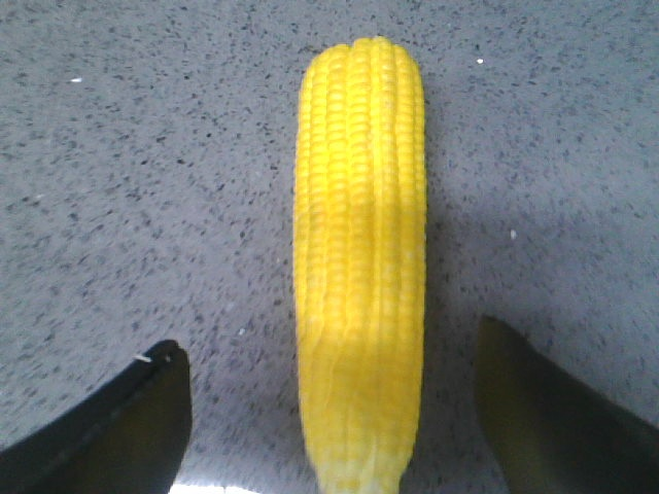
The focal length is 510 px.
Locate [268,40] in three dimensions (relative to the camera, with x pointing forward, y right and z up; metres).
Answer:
(0.244, -0.028, 0.093)

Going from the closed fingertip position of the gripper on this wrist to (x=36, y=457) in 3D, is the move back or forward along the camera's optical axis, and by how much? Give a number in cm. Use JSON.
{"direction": "back", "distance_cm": 4.6}

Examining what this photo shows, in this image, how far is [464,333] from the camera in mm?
209

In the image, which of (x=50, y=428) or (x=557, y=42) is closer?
(x=50, y=428)

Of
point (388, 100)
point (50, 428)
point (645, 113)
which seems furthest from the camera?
point (645, 113)

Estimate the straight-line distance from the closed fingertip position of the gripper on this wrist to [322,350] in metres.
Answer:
0.05

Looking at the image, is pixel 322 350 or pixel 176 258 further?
pixel 176 258

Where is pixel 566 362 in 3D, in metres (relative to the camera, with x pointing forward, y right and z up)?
(0.207, 0.097, -0.052)

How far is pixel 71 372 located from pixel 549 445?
17.8cm

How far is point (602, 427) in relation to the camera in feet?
0.24

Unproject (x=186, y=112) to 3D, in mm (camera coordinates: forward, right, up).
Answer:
(232, -63, 56)

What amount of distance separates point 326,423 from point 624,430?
0.10 m

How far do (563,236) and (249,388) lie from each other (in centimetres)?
14.8

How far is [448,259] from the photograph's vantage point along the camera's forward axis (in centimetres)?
21.7

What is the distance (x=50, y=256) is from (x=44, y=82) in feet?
0.27

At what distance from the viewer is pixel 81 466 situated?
0.07 metres

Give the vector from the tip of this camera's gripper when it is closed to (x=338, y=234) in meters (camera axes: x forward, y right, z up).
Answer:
(0.056, 0.001, 0.032)

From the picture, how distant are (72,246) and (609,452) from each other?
0.20 m

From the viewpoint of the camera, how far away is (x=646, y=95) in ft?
0.80

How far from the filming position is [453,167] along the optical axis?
0.23 metres

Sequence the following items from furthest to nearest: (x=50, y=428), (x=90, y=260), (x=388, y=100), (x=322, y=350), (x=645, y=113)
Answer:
(x=645, y=113), (x=90, y=260), (x=388, y=100), (x=322, y=350), (x=50, y=428)

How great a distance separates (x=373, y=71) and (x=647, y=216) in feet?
0.46

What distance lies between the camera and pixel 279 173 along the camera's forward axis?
0.23 m

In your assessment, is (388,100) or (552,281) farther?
(552,281)

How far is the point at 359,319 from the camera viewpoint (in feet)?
0.54

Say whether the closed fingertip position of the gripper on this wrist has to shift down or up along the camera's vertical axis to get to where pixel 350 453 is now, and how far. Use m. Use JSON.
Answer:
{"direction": "down", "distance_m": 0.037}

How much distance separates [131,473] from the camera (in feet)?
0.28
